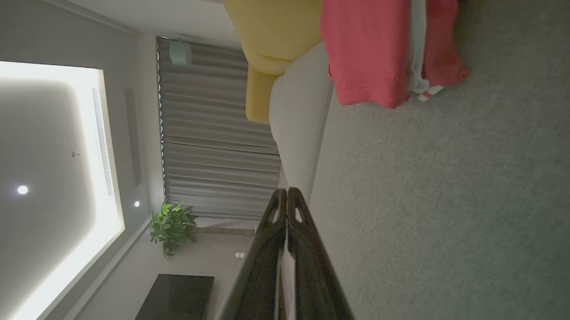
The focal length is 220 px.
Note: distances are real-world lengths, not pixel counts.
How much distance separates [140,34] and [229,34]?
5.157 ft

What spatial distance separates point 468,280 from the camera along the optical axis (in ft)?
0.380

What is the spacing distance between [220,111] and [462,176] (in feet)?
12.284

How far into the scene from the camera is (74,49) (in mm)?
2024

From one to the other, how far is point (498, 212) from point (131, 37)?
397.3 cm

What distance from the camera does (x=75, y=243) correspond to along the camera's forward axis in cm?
252.2

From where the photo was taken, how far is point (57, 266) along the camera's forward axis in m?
2.267

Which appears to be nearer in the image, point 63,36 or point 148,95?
point 63,36

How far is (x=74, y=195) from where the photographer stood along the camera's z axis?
244.8 cm

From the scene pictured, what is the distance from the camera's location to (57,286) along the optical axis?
2.145m

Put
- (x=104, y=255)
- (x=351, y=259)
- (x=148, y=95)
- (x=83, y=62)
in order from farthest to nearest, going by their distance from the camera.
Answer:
1. (x=148, y=95)
2. (x=104, y=255)
3. (x=83, y=62)
4. (x=351, y=259)

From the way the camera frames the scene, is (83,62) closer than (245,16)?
No

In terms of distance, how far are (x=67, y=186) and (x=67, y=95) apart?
0.971 meters

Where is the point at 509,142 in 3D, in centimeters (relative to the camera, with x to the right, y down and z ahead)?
(10.9, -1.7, 10.3)

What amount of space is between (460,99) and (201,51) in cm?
378.3

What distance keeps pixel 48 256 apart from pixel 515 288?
337.1cm

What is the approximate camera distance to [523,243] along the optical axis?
0.094m

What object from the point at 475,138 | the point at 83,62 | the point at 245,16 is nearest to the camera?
the point at 475,138

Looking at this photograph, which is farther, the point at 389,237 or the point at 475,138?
the point at 389,237

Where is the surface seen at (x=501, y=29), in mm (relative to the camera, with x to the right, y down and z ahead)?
(114, -78, 108)

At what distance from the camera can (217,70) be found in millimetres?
3294

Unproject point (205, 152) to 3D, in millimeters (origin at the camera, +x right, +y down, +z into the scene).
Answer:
(-1369, -437, 3758)

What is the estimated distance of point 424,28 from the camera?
0.388ft
